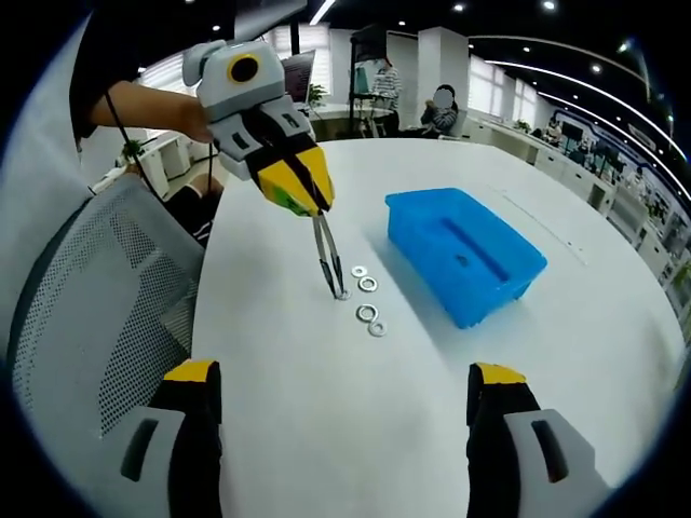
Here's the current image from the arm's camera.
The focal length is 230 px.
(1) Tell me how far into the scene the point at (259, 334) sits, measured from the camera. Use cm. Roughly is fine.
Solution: 18 cm
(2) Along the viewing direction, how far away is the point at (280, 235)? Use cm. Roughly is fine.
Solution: 29 cm
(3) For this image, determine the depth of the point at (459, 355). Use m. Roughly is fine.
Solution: 0.16 m
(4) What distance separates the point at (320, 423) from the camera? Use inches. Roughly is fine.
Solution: 5 in
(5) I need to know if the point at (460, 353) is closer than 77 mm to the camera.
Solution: no
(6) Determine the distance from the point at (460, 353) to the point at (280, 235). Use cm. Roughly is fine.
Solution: 25 cm
